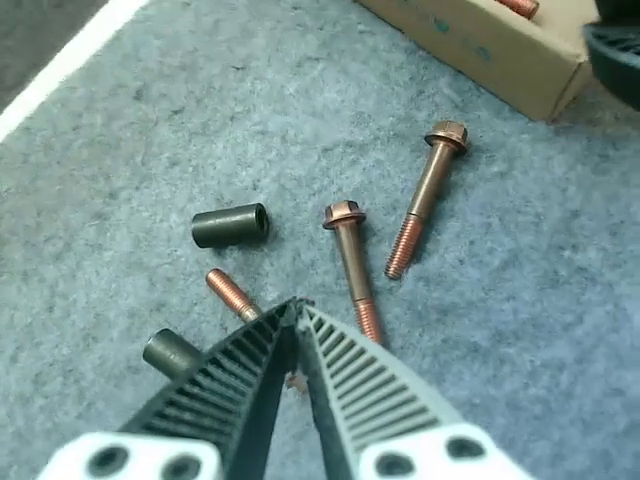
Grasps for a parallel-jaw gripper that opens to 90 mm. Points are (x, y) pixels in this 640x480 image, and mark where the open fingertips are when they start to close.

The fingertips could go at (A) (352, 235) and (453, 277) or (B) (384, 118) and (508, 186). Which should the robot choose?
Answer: B

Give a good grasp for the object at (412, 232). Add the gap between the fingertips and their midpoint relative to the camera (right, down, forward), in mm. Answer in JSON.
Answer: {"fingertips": [[389, 191], [457, 219]], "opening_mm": 33, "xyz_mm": [47, -16, 208]}

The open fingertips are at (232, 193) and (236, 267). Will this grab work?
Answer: Yes

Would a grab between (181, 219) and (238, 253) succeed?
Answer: No

